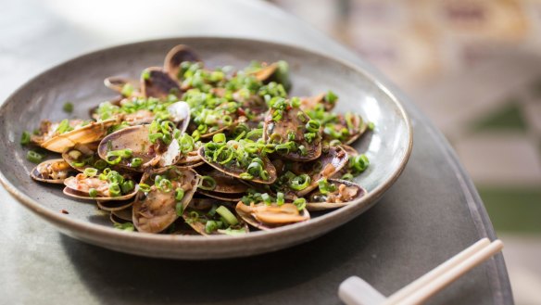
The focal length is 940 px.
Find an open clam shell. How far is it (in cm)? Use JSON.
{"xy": [239, 171], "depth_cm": 54.2}
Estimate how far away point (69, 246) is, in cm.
54.2
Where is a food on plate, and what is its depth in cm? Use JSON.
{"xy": [205, 150], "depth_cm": 54.9}
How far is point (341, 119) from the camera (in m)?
0.62
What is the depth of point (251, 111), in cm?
61.3
